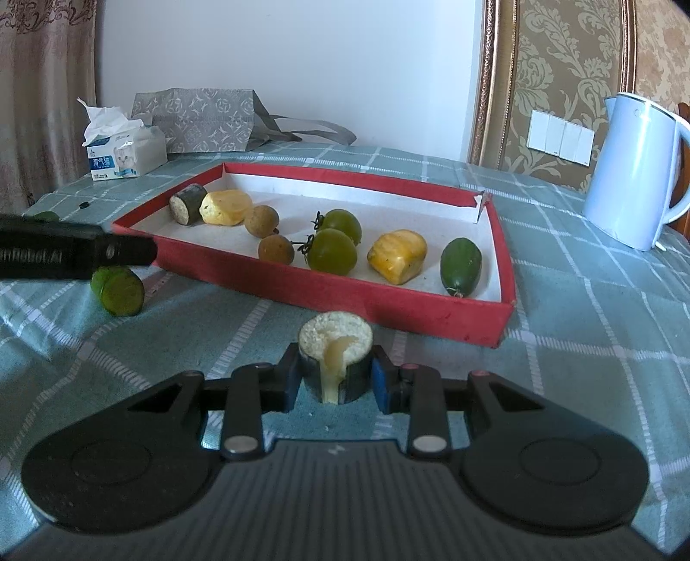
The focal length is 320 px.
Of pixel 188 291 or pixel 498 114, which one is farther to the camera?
pixel 498 114

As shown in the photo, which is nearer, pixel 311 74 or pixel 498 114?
pixel 498 114

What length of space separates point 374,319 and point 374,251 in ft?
0.215

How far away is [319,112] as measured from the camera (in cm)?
75.8

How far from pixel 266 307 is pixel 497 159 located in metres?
0.640

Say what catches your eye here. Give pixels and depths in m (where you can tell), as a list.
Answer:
- pale blue kettle [633, 173]
- small green cucumber [460, 264]: 0.210 m
- red tray [387, 297]: 0.179 m
- green checked cloth [581, 323]: 0.200 m

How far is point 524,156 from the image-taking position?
0.600 metres

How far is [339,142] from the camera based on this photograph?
0.629m

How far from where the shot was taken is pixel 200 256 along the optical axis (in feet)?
0.694

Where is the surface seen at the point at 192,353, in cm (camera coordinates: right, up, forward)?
(-8.2, -4.6, 17.1)

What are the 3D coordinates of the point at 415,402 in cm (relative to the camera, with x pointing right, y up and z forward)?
(2.0, -3.2, 7.4)

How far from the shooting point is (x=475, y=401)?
7.4 centimetres

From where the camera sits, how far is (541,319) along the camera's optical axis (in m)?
0.205

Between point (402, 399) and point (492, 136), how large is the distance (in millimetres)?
686

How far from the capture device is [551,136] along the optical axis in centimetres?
55.3

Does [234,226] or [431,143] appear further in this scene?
[431,143]

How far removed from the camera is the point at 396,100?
698 mm

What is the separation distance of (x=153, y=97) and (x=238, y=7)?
407 mm
